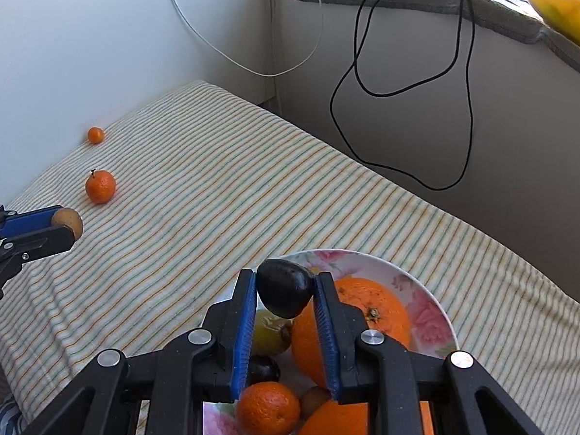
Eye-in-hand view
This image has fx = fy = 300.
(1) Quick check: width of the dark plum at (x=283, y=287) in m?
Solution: 0.024 m
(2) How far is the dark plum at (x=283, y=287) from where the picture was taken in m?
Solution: 0.115 m
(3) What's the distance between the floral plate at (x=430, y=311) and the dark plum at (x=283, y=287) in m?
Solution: 0.132 m
